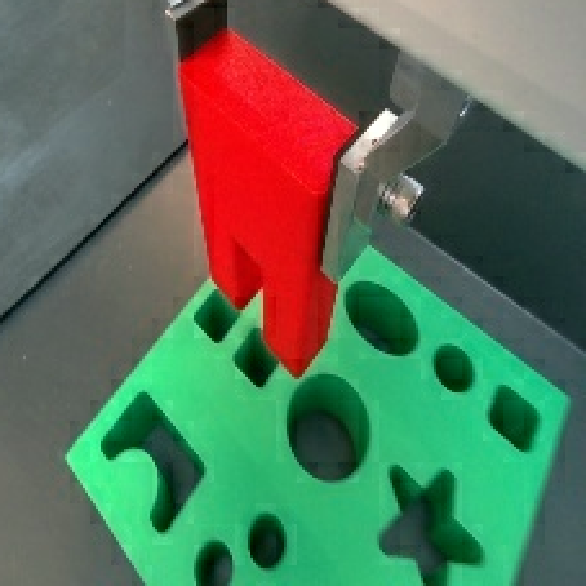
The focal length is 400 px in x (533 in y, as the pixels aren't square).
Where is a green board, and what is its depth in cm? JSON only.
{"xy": [429, 414], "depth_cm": 25.5}
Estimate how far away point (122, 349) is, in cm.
33.8
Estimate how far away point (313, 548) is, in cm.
22.4
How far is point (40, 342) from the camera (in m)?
0.345
